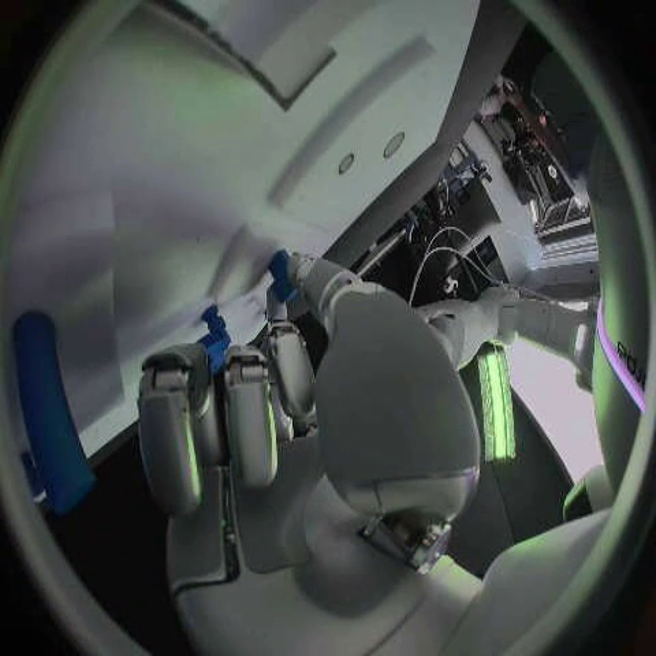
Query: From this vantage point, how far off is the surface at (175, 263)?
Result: ~6 cm
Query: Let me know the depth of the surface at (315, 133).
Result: ~7 cm
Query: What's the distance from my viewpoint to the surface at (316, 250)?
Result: ~20 cm
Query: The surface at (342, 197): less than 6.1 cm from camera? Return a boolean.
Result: false
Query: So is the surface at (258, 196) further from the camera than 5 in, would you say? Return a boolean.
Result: false
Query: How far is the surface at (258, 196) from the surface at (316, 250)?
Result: ~12 cm
